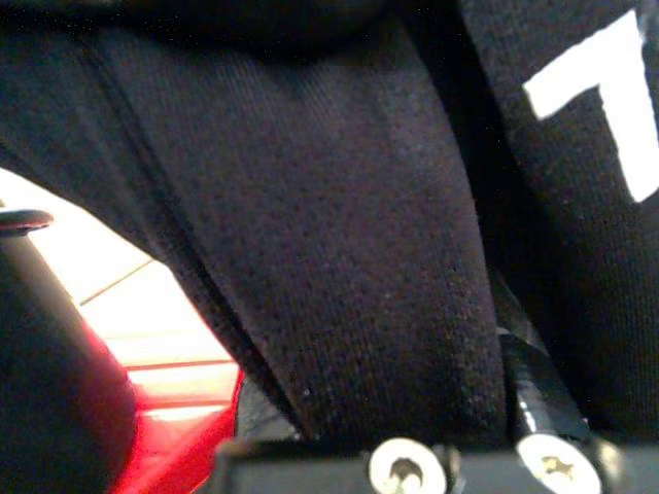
**Guess how far point (370, 414) is from the lens.**
5.9 cm

**Guess how far point (597, 223) is from the lens.**
6.2 cm

**Give me the range from the camera to point (316, 367).**
5.8 cm

**What's the as-the-crow-flies distance from point (26, 136) to point (316, 367)?**
5.4 cm

**If I'm looking through this camera, how far away is point (438, 95)?**
6.0 cm

